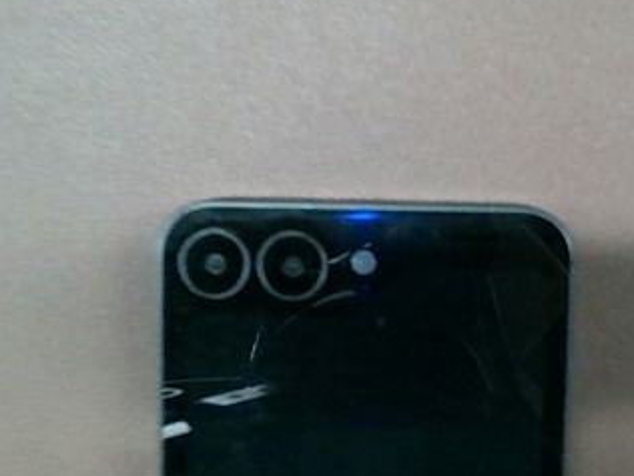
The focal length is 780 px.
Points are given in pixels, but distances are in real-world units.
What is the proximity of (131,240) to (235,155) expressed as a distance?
0.084 ft

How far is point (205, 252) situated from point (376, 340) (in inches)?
1.32

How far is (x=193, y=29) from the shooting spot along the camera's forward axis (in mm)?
149

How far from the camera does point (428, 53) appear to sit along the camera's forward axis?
144mm

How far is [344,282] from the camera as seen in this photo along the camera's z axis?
13.7cm

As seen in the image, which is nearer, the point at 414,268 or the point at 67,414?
the point at 414,268

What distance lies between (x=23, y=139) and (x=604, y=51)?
0.11 meters

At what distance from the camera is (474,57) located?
0.470 feet

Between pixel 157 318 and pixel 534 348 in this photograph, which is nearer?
pixel 534 348

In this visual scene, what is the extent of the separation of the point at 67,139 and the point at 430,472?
0.301 ft

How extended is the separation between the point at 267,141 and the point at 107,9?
0.127ft

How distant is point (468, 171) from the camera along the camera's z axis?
145mm

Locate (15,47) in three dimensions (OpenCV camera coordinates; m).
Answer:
(-0.056, -0.036, 0.153)

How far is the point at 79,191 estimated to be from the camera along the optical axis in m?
0.15

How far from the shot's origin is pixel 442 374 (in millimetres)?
136

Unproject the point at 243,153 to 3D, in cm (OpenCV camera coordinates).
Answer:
(-1.3, -1.6, 15.0)

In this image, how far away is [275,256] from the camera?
5.44 inches

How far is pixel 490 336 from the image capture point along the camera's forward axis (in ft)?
0.44

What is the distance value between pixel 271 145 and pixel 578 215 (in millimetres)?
60

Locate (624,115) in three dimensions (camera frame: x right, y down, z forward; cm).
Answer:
(5.8, -2.3, 14.1)
